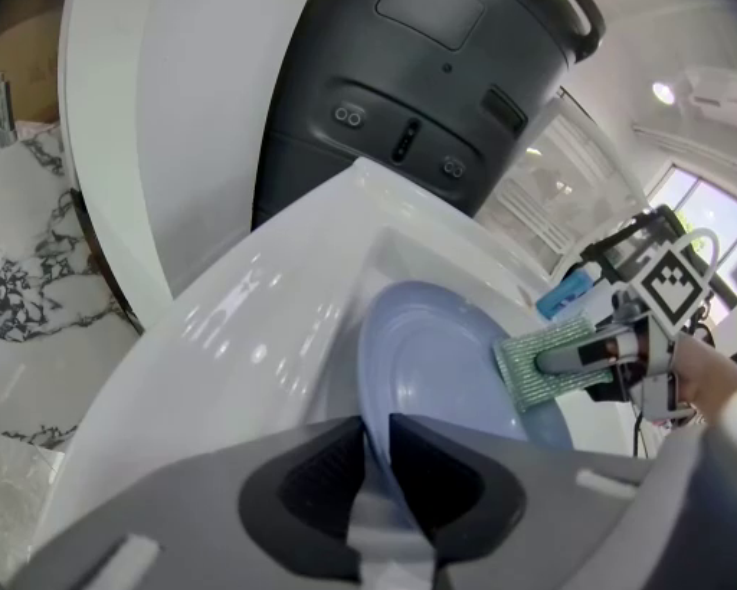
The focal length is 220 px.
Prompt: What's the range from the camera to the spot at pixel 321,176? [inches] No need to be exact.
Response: About 16 in.

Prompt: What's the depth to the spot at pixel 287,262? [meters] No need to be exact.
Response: About 0.12 m.

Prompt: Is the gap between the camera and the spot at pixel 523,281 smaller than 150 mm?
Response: No.

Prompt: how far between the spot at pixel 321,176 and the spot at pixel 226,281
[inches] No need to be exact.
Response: About 16 in.

